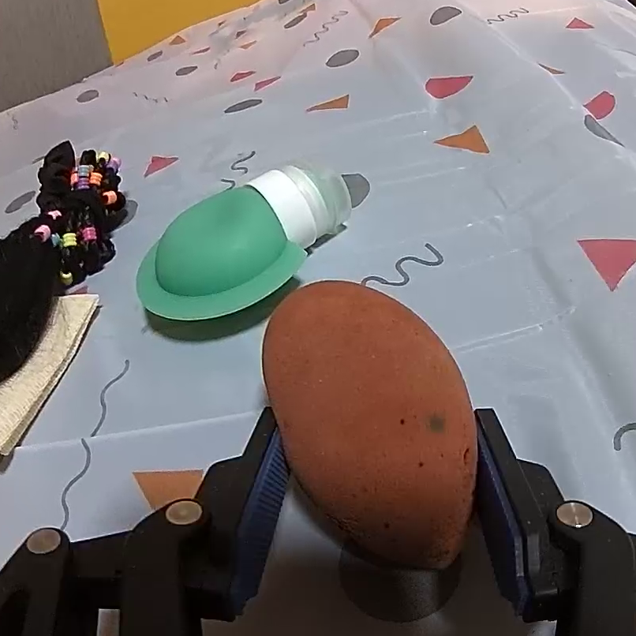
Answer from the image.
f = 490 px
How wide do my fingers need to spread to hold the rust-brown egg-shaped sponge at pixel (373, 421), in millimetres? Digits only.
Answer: 42
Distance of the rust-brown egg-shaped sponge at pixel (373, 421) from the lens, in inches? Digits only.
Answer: 4
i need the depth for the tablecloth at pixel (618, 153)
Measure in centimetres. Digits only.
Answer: 20
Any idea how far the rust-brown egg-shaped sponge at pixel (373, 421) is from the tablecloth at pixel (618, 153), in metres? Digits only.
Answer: 0.18
